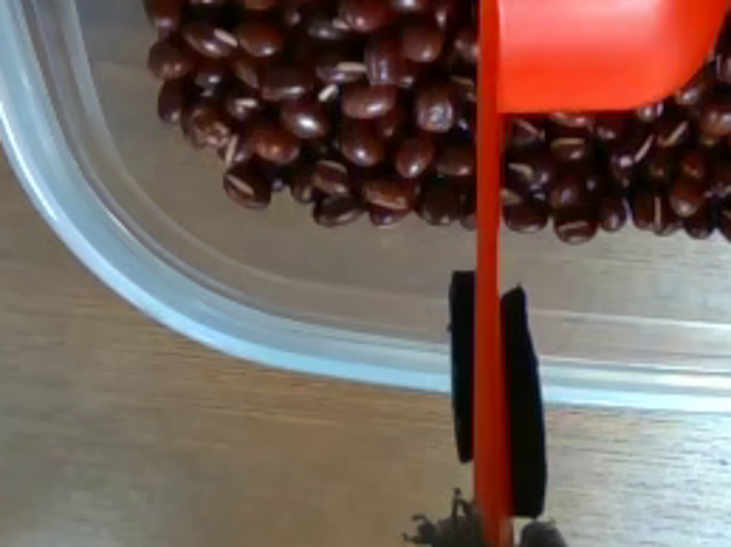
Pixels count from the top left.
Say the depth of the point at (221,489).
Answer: Around 28.7 centimetres.
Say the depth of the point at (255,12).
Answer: Around 13.1 centimetres.
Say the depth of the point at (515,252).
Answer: Around 21.0 centimetres.
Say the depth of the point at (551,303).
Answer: Around 21.8 centimetres.
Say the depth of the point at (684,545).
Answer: Around 27.0 centimetres.
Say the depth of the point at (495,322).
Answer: Around 9.2 centimetres.
